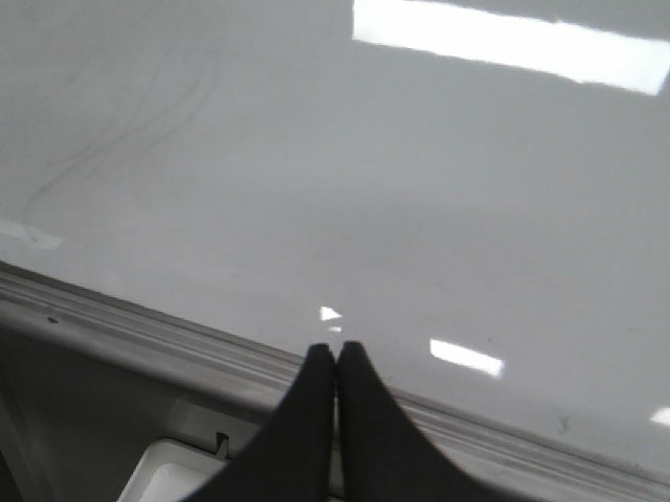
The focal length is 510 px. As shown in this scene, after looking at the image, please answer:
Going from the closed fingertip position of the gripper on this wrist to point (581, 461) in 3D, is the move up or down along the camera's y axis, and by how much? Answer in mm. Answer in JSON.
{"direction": "down", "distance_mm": 42}

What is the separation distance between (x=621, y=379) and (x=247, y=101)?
0.518 ft

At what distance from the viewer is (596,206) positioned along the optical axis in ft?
0.578

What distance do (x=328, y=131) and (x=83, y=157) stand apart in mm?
87

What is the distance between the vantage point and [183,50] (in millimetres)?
184

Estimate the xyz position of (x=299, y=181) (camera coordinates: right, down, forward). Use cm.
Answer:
(-1.4, -2.1, 17.9)

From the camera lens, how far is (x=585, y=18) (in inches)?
7.04

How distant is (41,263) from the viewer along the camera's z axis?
0.179m

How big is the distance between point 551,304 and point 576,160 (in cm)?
5.0

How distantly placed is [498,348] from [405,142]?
0.253ft

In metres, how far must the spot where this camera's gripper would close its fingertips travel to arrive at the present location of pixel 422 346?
0.062

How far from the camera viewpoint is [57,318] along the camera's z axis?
0.175 m

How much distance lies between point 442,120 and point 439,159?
0.044 ft

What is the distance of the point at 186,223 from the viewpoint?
180mm

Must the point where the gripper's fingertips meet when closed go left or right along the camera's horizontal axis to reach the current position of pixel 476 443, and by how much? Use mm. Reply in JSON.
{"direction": "right", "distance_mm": 45}

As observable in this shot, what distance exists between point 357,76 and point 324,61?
13 millimetres

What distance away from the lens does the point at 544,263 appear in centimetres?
17.6

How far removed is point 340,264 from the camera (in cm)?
17.6

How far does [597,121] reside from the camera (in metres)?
0.177

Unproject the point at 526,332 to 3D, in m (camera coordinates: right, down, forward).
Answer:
(0.063, 0.031, 0.173)

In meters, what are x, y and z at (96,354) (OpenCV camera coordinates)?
(-0.081, 0.038, 0.173)

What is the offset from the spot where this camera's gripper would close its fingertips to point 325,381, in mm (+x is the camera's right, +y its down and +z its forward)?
(-3, -6, -25)
